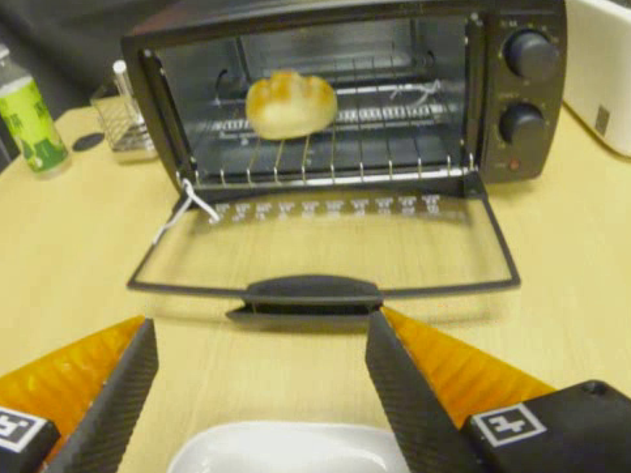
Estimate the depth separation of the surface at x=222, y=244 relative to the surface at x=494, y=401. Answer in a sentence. The depth gap between the surface at x=494, y=401 and the farther surface at x=222, y=244 is 25.6 centimeters.
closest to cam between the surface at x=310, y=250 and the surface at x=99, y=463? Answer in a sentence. Between the surface at x=310, y=250 and the surface at x=99, y=463, the one closer to the camera is the surface at x=99, y=463.
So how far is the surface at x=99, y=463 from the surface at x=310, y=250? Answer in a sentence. The direct distance between the surface at x=99, y=463 and the surface at x=310, y=250 works out to 26.0 centimeters.
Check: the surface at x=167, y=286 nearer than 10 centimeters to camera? No.
